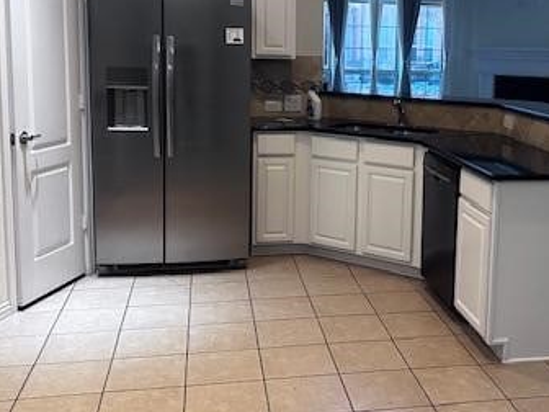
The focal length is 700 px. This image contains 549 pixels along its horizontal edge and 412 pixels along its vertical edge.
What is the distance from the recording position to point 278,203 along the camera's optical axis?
15.6 ft

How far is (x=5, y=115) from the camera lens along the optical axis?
147 inches

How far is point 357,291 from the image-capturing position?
4.17 m

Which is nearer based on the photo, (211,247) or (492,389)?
(492,389)

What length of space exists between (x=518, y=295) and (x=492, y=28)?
7071 mm

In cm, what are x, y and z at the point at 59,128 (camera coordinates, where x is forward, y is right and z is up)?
(411, -120, 45)

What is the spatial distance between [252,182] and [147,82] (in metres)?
0.96

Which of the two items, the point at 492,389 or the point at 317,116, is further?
the point at 317,116

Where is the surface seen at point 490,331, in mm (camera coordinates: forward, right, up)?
(3178, 988, -570)

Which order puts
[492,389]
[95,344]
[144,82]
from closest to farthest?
[492,389]
[95,344]
[144,82]

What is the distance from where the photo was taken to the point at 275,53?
4.78 meters

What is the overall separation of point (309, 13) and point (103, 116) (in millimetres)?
1672

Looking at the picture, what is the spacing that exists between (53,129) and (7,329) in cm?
108

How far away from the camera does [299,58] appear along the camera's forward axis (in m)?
5.07

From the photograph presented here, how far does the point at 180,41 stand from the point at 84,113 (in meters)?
0.71

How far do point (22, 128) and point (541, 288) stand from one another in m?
2.73

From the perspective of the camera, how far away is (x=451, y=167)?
358 centimetres

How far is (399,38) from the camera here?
943 cm

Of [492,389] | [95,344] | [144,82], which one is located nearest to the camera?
[492,389]

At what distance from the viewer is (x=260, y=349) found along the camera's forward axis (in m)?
3.44

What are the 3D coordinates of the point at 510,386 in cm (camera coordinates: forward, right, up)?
(302, 102, -78)

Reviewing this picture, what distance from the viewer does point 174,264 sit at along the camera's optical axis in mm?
4527

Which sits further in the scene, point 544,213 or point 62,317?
point 62,317
